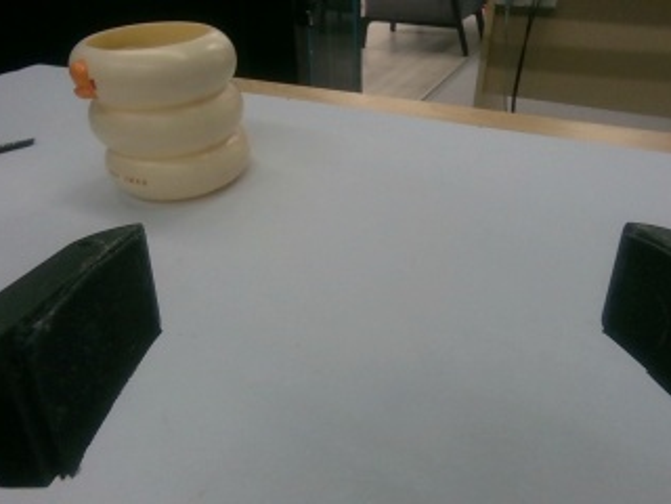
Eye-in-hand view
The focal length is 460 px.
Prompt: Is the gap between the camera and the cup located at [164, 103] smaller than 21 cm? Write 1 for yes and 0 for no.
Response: 0

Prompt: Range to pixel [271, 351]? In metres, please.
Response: Close to 0.209 m.

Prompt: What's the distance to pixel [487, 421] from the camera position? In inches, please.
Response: I'd say 6.8 in.

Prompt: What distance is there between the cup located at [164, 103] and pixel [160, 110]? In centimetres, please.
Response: That's roughly 0.6 cm.

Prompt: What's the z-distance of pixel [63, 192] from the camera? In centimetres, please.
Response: 34.1 cm, roughly.

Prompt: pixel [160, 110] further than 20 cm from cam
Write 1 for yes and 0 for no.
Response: 1

